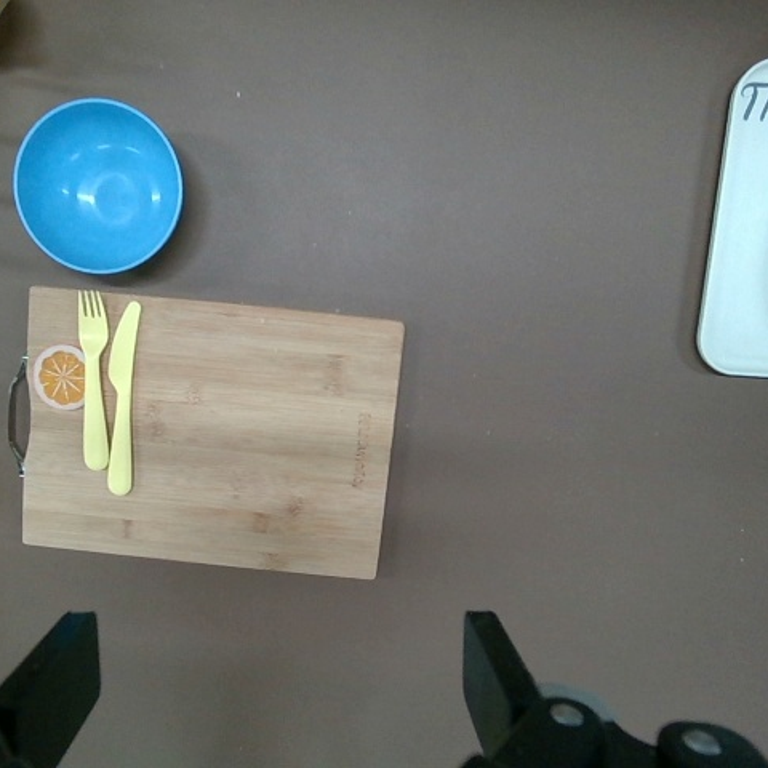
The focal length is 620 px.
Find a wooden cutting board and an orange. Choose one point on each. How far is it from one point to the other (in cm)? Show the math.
Wooden cutting board: pixel (264, 407), depth ~ 55.0 cm
Orange: pixel (58, 372), depth ~ 54.6 cm
Gap across the image ~ 18.5 cm
Depth gap = 55.0 - 54.6 = 0.4 cm
Straight-line distance = sqrt(gap across the image**2 + depth gap**2) = sqrt(18.5**2 + 0.4**2) = 18.5 cm
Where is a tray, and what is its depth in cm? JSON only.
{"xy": [762, 327], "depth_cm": 54.7}
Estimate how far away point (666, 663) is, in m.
0.589
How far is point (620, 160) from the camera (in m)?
0.533
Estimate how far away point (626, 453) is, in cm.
56.5
